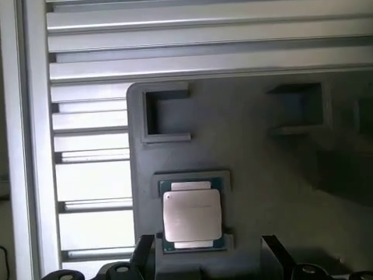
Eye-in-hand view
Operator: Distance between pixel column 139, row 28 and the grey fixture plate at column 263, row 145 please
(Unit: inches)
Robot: 5.2 inches.
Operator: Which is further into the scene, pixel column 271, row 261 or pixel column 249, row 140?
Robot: Pixel column 249, row 140.
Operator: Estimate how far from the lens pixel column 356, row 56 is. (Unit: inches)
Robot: 9.5 inches.
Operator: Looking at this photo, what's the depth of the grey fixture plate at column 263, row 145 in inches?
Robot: 9.2 inches.
